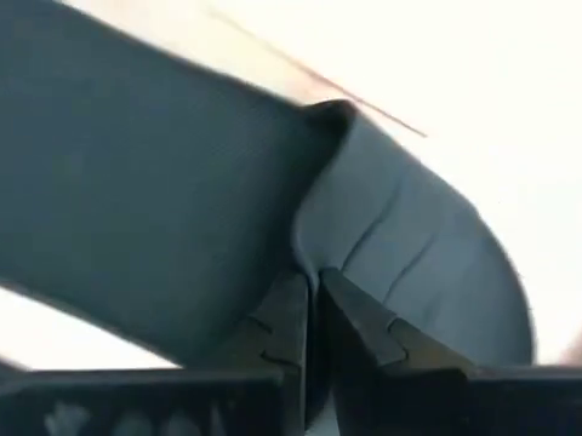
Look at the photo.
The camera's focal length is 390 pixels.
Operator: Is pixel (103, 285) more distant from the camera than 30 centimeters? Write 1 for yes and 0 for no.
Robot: 0
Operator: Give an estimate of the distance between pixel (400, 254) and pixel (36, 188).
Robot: about 14.6 centimeters
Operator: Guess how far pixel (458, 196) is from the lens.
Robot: about 15.9 centimeters
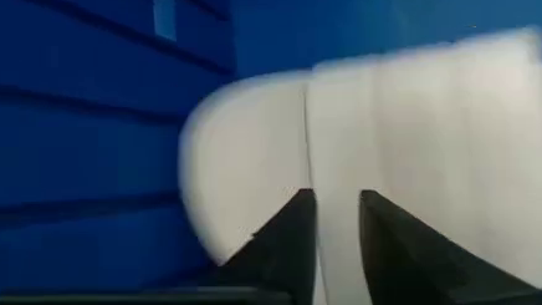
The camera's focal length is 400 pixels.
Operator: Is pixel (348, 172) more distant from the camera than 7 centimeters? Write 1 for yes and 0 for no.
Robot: 1
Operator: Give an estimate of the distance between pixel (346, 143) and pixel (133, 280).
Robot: about 8.8 centimeters
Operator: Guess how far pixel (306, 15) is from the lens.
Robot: about 21.1 centimeters
